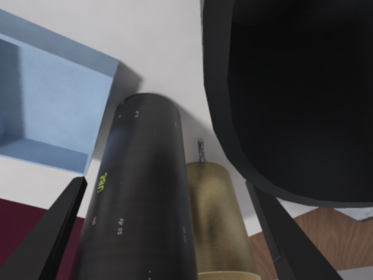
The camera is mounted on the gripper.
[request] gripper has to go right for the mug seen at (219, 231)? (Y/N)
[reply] Y
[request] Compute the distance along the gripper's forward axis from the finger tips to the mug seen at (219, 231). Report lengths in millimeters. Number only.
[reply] 7
